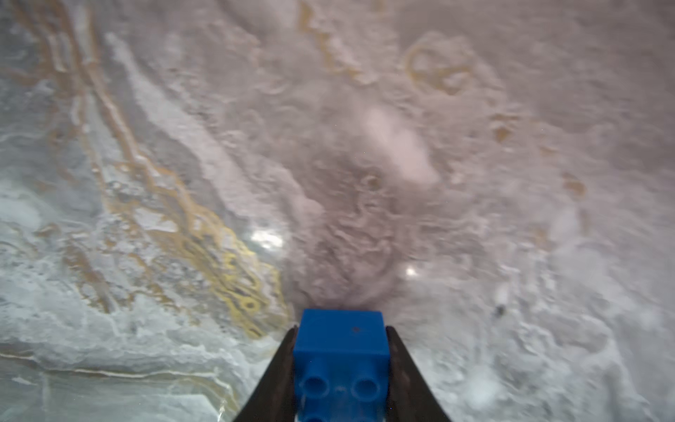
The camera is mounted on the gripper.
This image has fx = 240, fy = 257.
[request] The surface at (438, 59) is how far from the camera?
A) 2.9 inches
B) 1.6 inches
C) 0.9 inches
[reply] A
[request] What's the camera depth reading for the surface at (370, 181)?
A) 2.1 inches
B) 1.3 inches
C) 3.4 inches
[reply] C
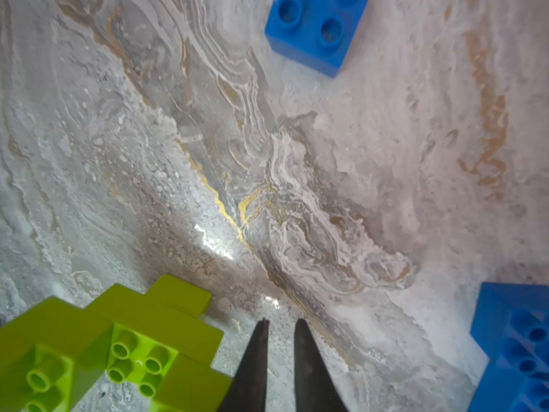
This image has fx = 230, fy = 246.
[request] The surface at (58, 42) is how far from the camera?
A) 7.6 inches
B) 2.8 inches
C) 4.6 inches
[reply] C
[request] What's the camera depth reading for the surface at (101, 310)?
A) 4.4 inches
B) 7.5 inches
[reply] A
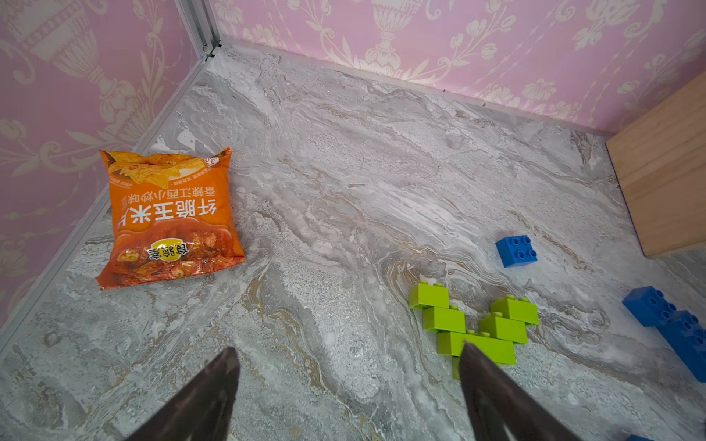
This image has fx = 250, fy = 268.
[request] The surface at (130, 390) is how far from the camera?
A) 5.6 inches
B) 8.6 inches
[reply] B
[request] What's the camera depth reading for the surface at (299, 254)?
A) 20.4 inches
B) 11.3 inches
[reply] B
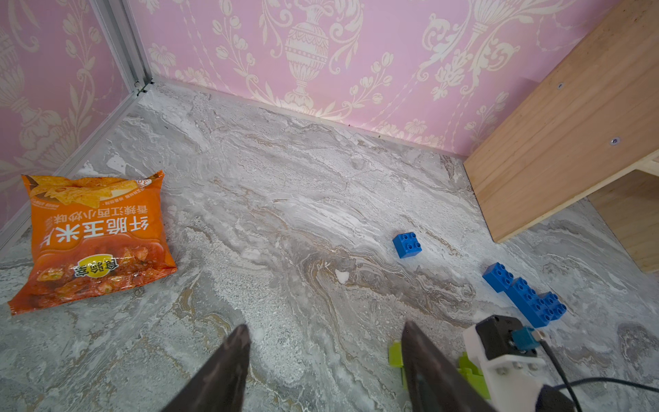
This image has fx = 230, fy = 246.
[request] The surface at (584, 399) is how far from the camera?
A) 29.4 inches
B) 12.6 inches
C) 44.9 inches
D) 19.3 inches
[reply] B
[request] What's the camera depth reading for the surface at (259, 399)?
A) 16.1 inches
B) 9.3 inches
[reply] B
